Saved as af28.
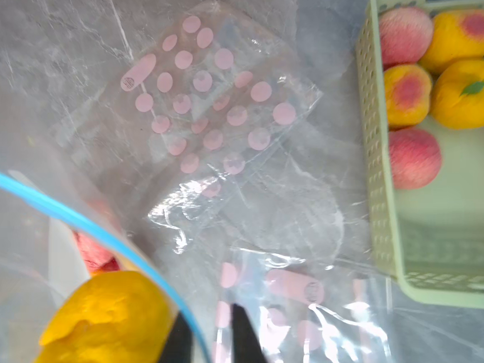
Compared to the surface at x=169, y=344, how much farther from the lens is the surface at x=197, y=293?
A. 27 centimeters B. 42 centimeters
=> A
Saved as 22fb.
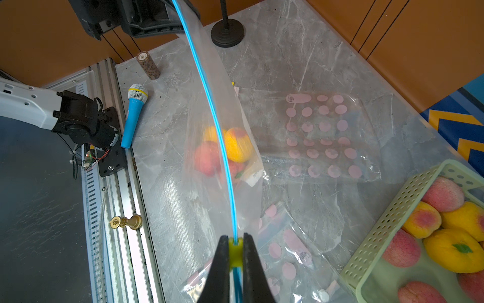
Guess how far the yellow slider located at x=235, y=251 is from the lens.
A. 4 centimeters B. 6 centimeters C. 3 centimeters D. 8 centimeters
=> D
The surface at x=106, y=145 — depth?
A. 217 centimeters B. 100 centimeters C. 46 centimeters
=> C
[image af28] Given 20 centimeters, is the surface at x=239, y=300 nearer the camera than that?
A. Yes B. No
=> B
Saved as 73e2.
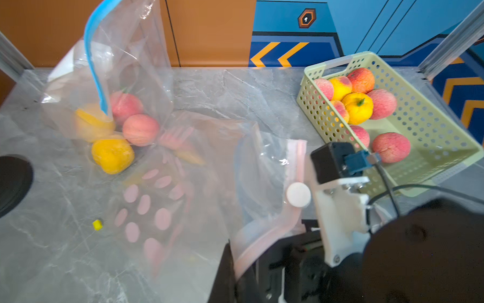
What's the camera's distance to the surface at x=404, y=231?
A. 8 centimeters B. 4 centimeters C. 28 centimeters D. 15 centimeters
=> A
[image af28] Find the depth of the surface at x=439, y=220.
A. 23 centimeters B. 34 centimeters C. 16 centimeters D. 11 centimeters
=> B
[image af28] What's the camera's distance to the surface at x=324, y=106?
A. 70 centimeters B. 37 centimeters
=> B
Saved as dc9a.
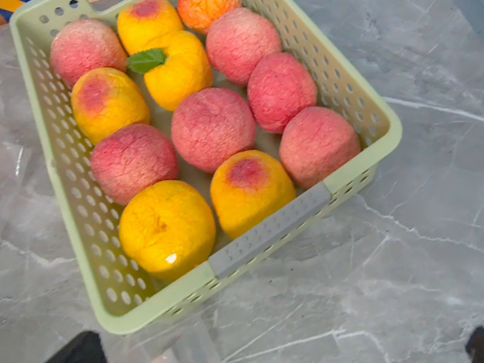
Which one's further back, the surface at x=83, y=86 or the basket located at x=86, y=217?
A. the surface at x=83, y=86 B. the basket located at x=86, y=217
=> A
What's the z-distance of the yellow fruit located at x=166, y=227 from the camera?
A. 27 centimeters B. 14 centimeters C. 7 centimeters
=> A
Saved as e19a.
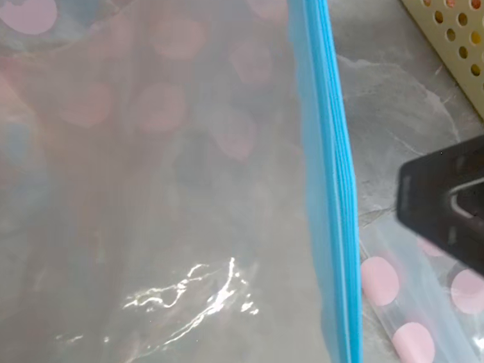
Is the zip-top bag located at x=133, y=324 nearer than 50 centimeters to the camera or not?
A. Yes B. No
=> A
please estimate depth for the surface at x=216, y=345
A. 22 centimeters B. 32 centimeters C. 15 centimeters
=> A
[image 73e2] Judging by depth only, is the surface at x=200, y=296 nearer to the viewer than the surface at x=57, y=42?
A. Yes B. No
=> A
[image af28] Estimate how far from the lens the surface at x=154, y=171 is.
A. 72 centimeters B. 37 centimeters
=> B
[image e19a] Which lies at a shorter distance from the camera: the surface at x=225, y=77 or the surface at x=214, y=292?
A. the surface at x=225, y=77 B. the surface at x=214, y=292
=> B
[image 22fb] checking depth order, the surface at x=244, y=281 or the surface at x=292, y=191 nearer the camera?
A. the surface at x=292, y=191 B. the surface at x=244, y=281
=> B
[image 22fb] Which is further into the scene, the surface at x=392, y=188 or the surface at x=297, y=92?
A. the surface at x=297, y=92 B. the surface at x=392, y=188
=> A
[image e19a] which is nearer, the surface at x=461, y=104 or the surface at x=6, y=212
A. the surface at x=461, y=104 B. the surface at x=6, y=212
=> B
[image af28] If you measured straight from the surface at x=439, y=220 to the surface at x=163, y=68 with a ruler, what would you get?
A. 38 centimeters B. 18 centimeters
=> A
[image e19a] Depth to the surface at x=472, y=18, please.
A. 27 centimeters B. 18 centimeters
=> A
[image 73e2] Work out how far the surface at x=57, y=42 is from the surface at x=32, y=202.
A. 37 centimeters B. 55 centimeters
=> A
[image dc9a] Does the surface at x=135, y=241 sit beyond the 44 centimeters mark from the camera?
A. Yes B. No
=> B
